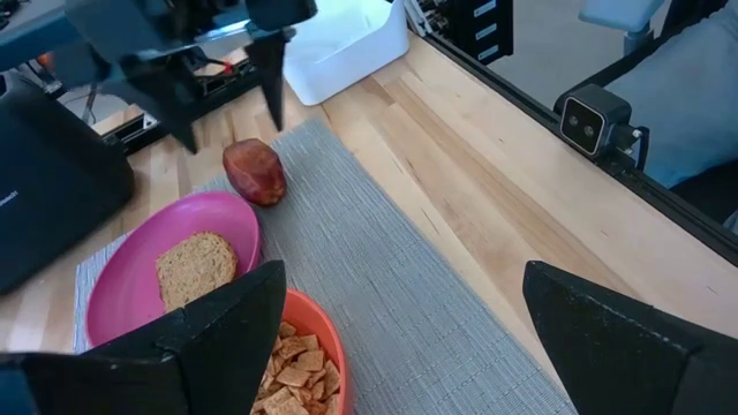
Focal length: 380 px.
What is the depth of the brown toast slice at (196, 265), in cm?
38.9
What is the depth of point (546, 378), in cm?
24.4
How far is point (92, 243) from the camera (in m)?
0.488
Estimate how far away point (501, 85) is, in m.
0.432
